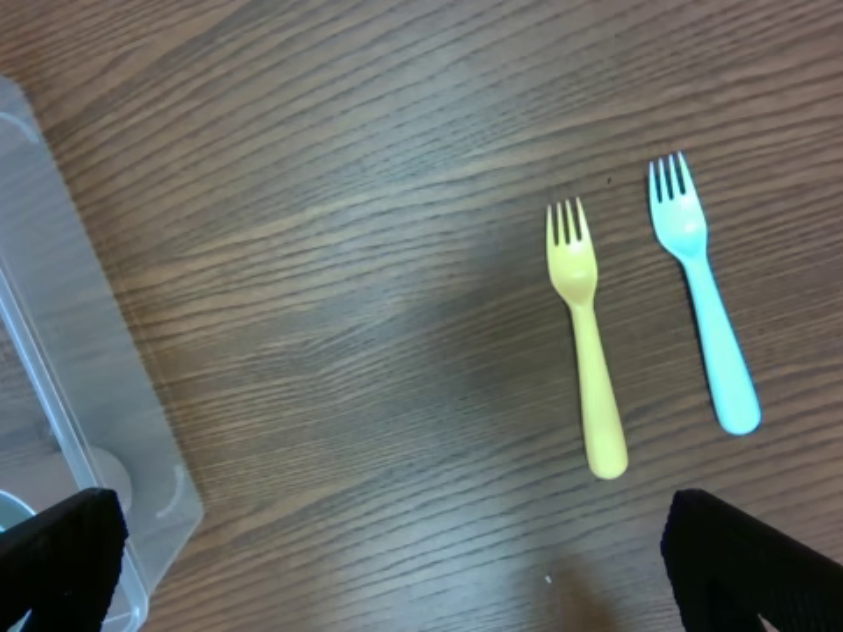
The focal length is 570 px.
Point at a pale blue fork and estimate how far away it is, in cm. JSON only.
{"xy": [677, 208], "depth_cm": 29.7}
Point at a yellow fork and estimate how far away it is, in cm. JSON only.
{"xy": [571, 257], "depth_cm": 30.9}
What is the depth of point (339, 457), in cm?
35.1
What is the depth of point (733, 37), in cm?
28.9
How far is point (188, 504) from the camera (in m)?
0.35
